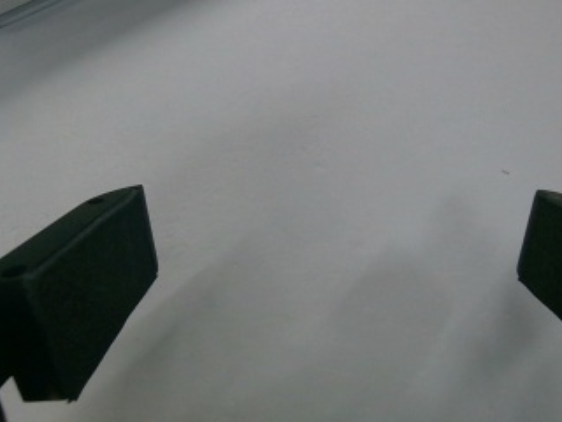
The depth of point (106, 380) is eleven centimetres.
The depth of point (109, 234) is eight centimetres.
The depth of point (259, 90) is fifteen centimetres.
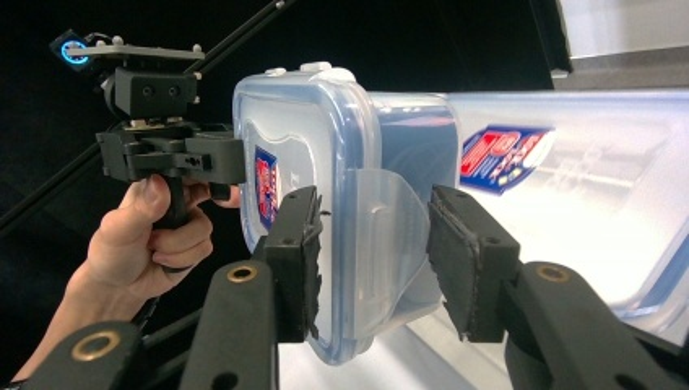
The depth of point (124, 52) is twenty-three centimetres.
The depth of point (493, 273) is seven centimetres.
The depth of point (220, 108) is one hundred seven centimetres.
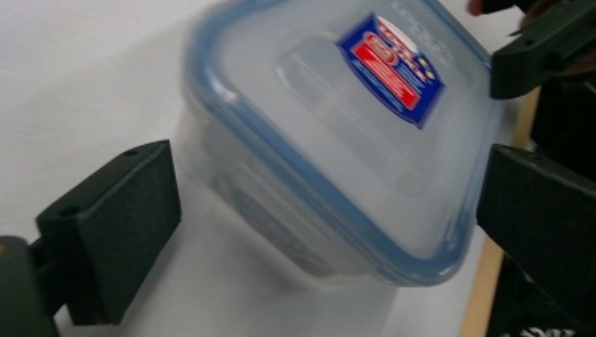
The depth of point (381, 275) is eight centimetres.
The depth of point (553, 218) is seven centimetres.
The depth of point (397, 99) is ten centimetres.
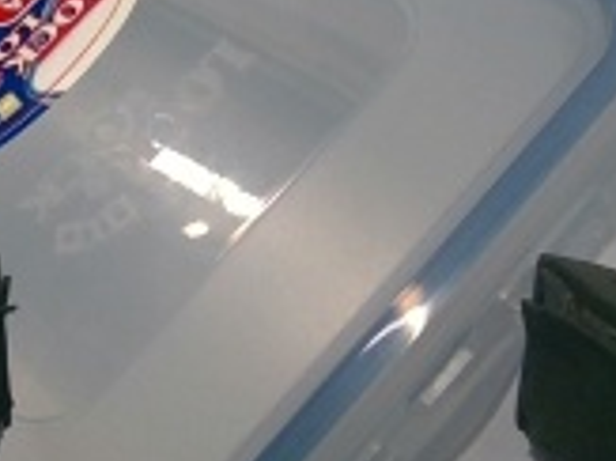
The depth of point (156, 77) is thirteen centimetres.
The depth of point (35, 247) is twelve centimetres.
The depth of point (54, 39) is thirteen centimetres.
